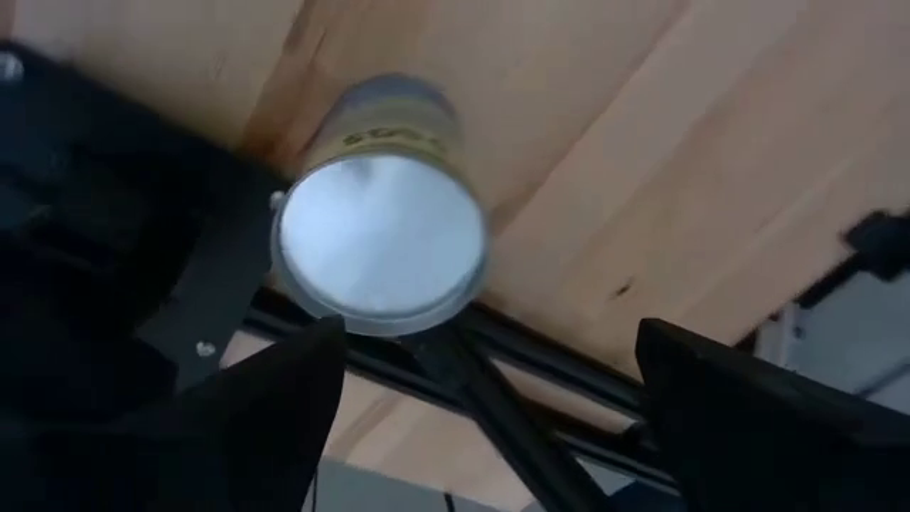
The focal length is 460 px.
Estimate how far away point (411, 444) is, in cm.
37.9
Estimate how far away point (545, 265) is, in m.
0.282
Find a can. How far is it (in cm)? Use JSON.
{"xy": [381, 242], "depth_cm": 14.9}
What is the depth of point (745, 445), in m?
0.073
